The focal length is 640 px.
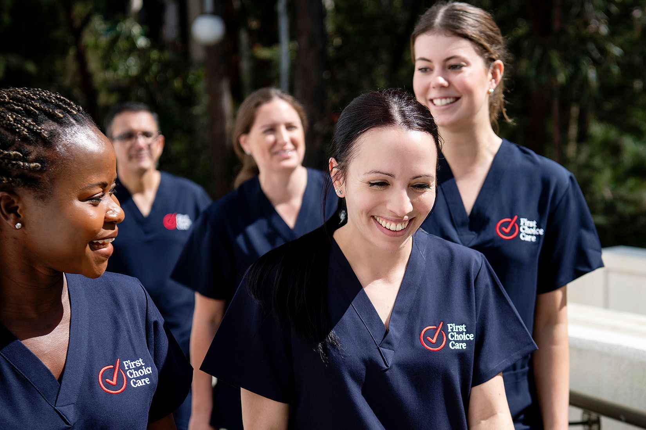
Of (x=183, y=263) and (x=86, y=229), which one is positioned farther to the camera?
(x=183, y=263)

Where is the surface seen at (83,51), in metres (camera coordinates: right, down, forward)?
(-3.49, -2.38, 9.34)

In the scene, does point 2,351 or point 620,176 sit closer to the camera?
point 2,351

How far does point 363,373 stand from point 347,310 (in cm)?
16

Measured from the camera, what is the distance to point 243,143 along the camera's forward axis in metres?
2.83

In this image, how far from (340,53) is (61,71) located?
5.00m

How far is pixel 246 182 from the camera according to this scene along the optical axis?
104 inches

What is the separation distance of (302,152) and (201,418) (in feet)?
3.68

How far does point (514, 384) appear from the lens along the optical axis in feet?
6.11

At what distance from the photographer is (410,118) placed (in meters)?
1.52

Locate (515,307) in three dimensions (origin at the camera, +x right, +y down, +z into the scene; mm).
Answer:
(555, 266, 1853)

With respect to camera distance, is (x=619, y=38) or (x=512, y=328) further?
(x=619, y=38)

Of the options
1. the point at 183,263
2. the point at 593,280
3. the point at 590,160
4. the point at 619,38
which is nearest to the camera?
the point at 183,263

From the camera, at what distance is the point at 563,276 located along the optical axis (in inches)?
75.4

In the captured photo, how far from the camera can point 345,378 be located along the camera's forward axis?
1.46 metres

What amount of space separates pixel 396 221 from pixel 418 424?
473mm

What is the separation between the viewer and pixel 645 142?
11.1 m

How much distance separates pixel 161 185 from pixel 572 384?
2201mm

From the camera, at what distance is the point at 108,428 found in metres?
1.32

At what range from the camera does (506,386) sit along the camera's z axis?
184 cm

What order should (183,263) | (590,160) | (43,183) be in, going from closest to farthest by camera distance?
1. (43,183)
2. (183,263)
3. (590,160)

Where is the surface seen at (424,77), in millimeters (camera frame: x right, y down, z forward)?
(319, -431, 2012)

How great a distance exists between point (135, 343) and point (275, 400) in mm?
351
